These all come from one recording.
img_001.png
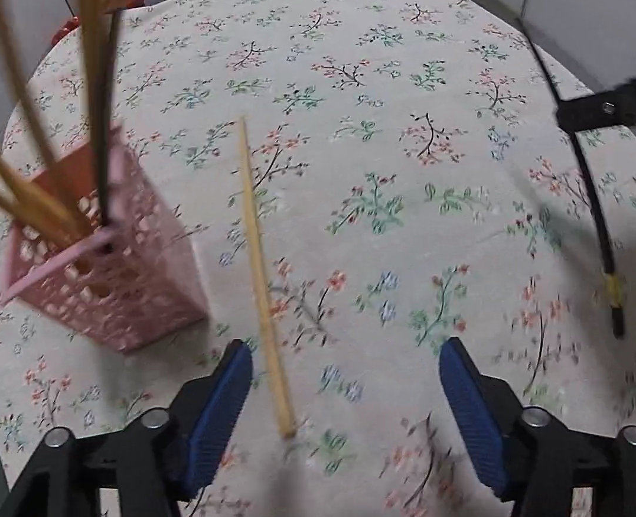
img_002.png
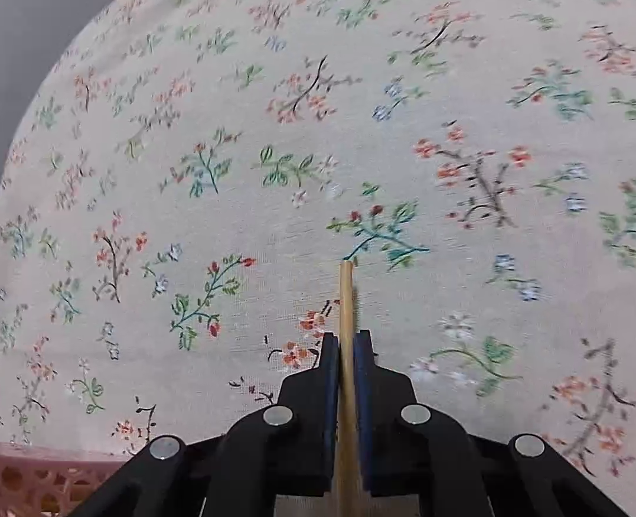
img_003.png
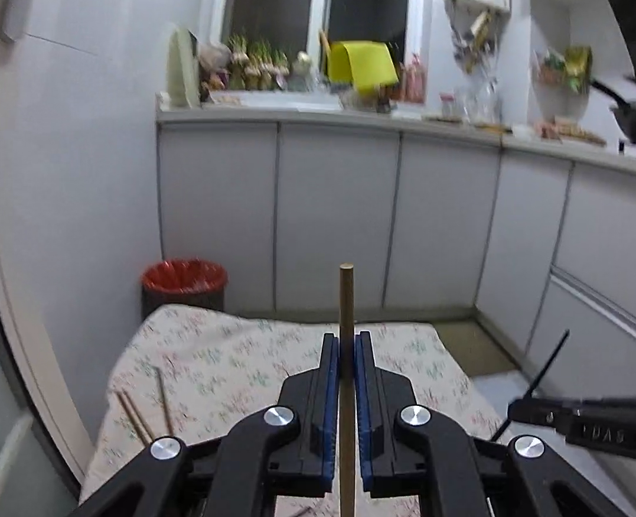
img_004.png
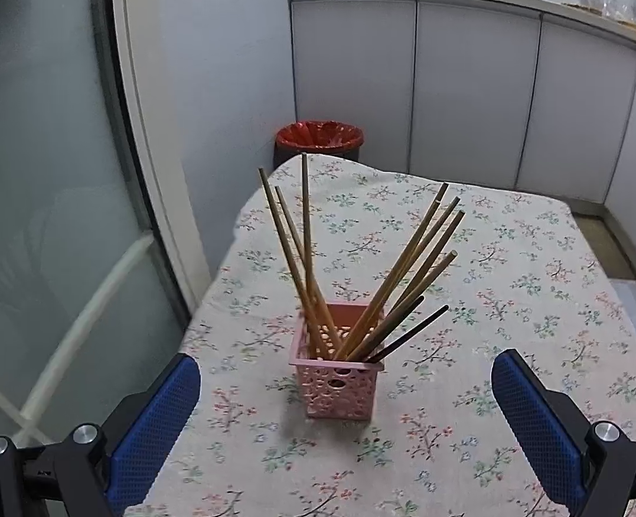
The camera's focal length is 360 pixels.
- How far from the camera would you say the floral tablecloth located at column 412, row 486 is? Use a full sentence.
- In camera coordinates, the floral tablecloth located at column 412, row 486 has a depth of 27.4 centimetres.
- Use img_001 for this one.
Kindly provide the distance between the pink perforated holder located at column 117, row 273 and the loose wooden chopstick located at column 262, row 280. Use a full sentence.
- Going straight from the pink perforated holder located at column 117, row 273 to the loose wooden chopstick located at column 262, row 280 covers 8.8 centimetres.
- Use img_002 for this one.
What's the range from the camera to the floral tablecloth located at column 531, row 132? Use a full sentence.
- From the lens, the floral tablecloth located at column 531, row 132 is about 14.4 centimetres away.
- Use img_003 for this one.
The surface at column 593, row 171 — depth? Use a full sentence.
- The surface at column 593, row 171 lies at roughly 72.9 centimetres from the camera.
